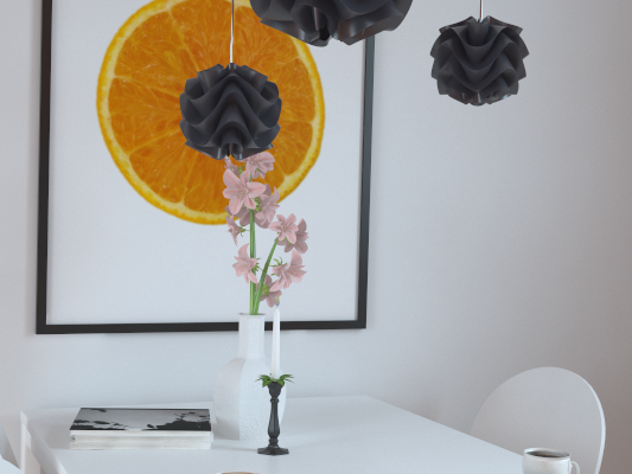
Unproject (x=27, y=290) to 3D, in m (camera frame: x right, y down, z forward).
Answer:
(-0.63, 0.12, 2.28)

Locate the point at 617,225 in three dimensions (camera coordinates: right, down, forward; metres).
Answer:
(0.82, -0.03, 2.90)

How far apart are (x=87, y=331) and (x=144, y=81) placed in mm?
575

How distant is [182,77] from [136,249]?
405 millimetres

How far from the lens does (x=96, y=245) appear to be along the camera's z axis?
2324mm

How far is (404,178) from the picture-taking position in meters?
2.64

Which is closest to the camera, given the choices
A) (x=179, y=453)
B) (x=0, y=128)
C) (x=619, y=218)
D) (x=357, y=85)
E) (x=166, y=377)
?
(x=179, y=453)

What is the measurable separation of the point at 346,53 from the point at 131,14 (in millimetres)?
535

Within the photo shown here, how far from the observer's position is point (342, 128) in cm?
255

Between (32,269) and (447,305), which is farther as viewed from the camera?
(447,305)

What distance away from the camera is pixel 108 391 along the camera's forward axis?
7.73 feet

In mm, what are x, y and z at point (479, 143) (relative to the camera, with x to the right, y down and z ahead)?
(419, -239, 2720)

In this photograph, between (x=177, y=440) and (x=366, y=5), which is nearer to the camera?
(x=366, y=5)

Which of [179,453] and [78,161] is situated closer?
[179,453]

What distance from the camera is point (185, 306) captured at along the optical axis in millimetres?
2412

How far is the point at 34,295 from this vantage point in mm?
2284

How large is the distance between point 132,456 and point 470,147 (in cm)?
128

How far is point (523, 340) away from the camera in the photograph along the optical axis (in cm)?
279

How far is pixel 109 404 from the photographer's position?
2.36 meters

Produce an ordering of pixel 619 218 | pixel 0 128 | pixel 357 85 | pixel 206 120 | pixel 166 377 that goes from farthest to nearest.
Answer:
pixel 619 218 > pixel 357 85 > pixel 166 377 > pixel 0 128 > pixel 206 120

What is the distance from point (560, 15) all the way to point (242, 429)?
146cm

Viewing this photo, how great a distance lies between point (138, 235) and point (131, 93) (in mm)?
319

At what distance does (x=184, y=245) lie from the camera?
2.40 m
